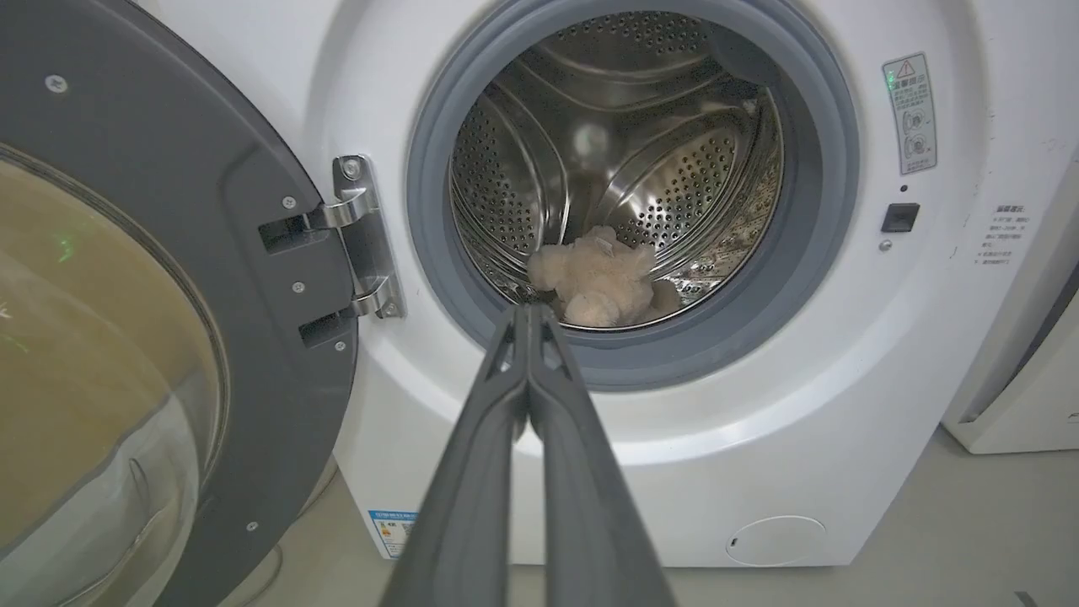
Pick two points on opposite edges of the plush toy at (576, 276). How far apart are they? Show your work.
Physical span ≈ 16.6 cm
Edge pixels: (528, 276), (648, 276)
Span in the image = 648 - 528 = 120 px
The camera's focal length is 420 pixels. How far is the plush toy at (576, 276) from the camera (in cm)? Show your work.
Depth = focal length × physical span / span in the image = 420 × 16.6 / 120 = 58.1 cm
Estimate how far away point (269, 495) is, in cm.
31.6
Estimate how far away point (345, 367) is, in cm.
32.5
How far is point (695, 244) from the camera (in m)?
0.707
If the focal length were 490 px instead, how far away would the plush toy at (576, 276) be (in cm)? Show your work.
Depth = focal length × physical span / span in the image = 490 × 16.6 / 120 = 67.8 cm
